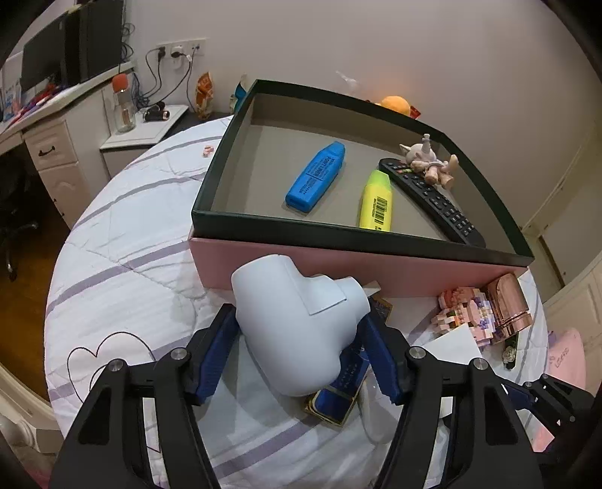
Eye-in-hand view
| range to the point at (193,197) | 16 cm |
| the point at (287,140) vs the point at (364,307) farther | the point at (287,140) |
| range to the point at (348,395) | 9 cm |
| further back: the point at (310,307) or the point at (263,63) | the point at (263,63) |
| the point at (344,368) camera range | 10 cm |
